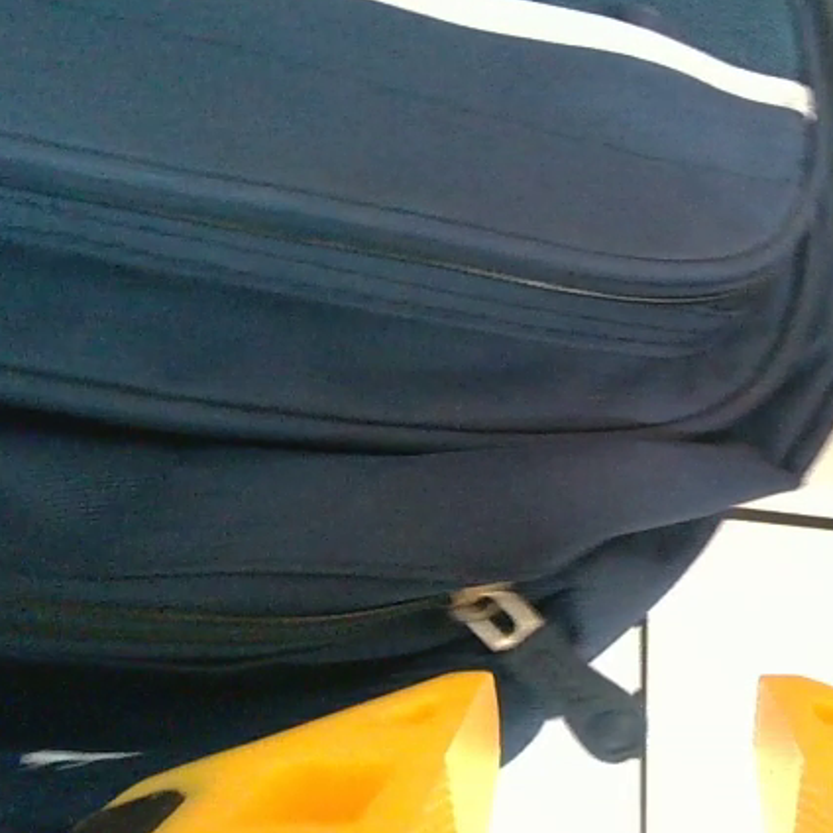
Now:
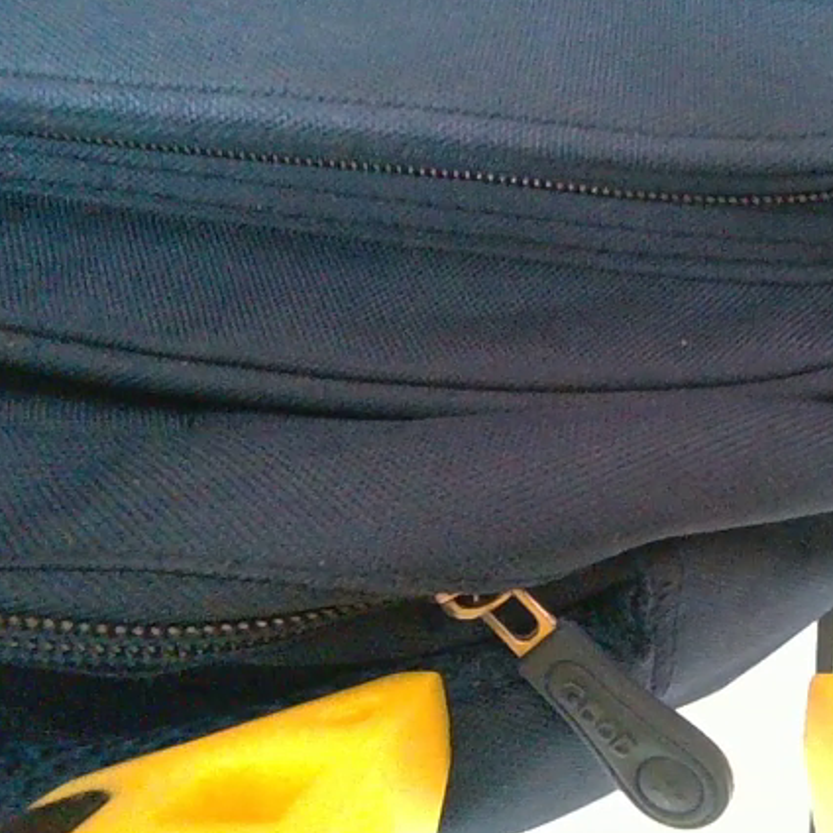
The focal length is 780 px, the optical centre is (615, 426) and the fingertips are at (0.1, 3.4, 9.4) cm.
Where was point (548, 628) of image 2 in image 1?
[534, 625]
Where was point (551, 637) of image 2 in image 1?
[537, 632]
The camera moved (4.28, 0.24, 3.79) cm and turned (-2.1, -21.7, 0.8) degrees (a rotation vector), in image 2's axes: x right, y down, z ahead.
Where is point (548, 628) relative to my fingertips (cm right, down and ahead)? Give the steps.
Match in image 1: (534, 625)
Lens distortion: small
With the camera's turn undone = (534, 625) rotated by (2.1, 21.7, -0.8) degrees = (837, 600)
Shift in x = 837 − 548 = 289 px
Pixels from centre = 837 − 615 = 222 px
Depth = (focal length × move right − pixels from centre × move ahead) / shift = (780 × 4.28 − 222 × 3.79) / 289 = (3338.4 − 841.38) / 289 = 2497.02 / 289 = 8.6 cm
Right of the camera = (x − centre x) × depth / focal length = (548 − 615) × 8.6 / 780 = -0.7 cm
Down from the camera = (y − centre y) × depth / focal length = (628 − 426) × 8.6 / 780 = 2.2 cm
From the fingertips = (right, down, depth) − fingertips = (-0.7, 2.2, 8.6) − (0.1, 3.4, 9.4) = (-0.8, -1.2, -0.8) cm
Would the fingertips close on that exact spot? maybe
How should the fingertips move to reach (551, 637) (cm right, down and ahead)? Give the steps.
Match in image 1: (537, 632)
Lens distortion: small
With the camera's turn undone = (537, 632) rotated by (2.1, 21.7, -0.8) degrees = (841, 607)
Shift in x = 841 − 551 = 290 px
Pixels from centre = 841 − 615 = 226 px
Depth = (focal length × move right − pixels from centre × move ahead) / shift = (780 × 4.28 − 226 × 3.79) / 290 = (3338.4 − 856.54) / 290 = 2481.86 / 290 = 8.6 cm
Right of the camera = (x − centre x) × depth / focal length = (551 − 615) × 8.6 / 780 = -0.7 cm
Down from the camera = (y − centre y) × depth / focal length = (637 − 426) × 8.6 / 780 = 2.3 cm
From the fingertips = (right, down, depth) − fingertips = (-0.7, 2.3, 8.6) − (0.1, 3.4, 9.4) = (-0.8, -1.1, -0.8) cm
Would the fingertips close on that exact spot? maybe
